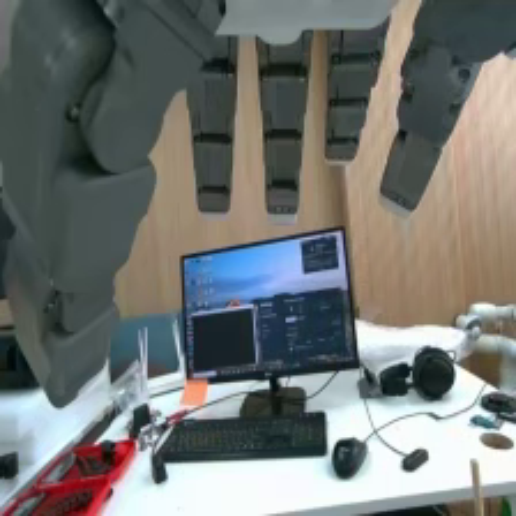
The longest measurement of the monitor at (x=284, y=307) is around 53.2 cm.
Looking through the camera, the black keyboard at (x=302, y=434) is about 79.8 cm away.
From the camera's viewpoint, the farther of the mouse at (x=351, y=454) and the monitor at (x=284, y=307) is the monitor.
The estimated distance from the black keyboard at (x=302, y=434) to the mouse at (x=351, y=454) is 16.1 cm.
